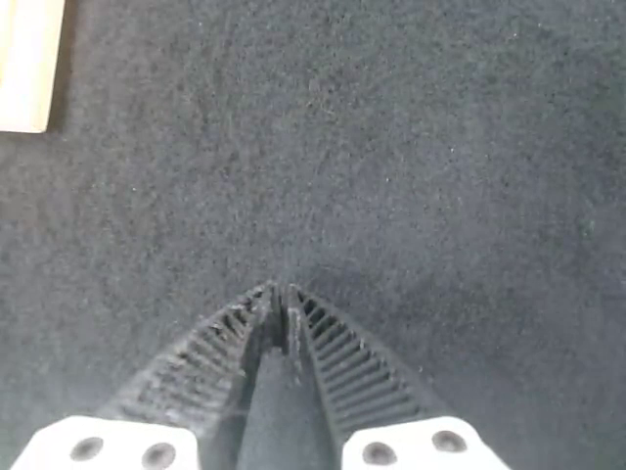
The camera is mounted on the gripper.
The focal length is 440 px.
1. How far back from the lens is the surface at (558, 88)? A rough figure will do.
Its depth is about 0.14 m.
2. How far away from the viewer does the surface at (401, 187) sit? A rough figure will do.
It's about 0.14 m away.
3. Measure the straight-line distance from the surface at (558, 88) to the surface at (90, 401). A rough figure will do.
Best guess: 0.17 m.
4. Depth of the surface at (32, 217) from the viewer? A rough figure will do.
The surface at (32, 217) sits about 0.13 m away.
